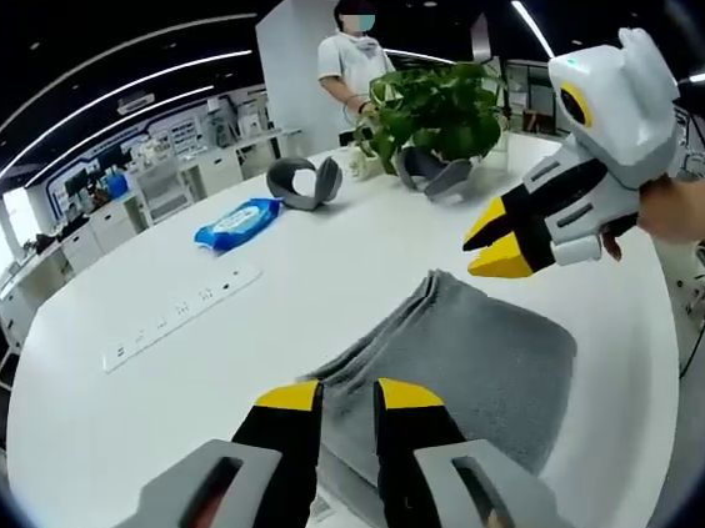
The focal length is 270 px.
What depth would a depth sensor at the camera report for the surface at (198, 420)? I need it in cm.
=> 18.5 centimeters
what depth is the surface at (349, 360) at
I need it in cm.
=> 21.3 centimeters
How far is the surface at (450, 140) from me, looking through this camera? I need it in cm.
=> 46.7 centimeters
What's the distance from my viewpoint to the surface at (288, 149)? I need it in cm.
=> 319.2 centimeters
